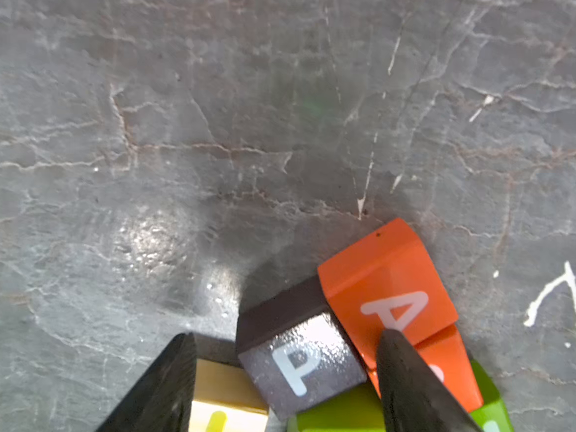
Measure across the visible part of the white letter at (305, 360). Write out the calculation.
True span ≈ 1.2 cm
Opposite edges: (283, 375), (319, 353)
Span in the image = sqrt((319 - 283)^2 + (375 - 353)^2) = 42 px
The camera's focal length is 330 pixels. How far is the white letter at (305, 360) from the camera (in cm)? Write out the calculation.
Distance = focal length * true span / span in the image = 330 * 1.2 / 42 = 9.4 cm
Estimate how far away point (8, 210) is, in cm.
9.4
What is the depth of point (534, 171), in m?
0.102
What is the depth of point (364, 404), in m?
0.108
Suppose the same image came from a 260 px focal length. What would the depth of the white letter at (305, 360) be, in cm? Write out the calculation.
Distance = focal length * true span / span in the image = 260 * 1.2 / 42 = 7.4 cm
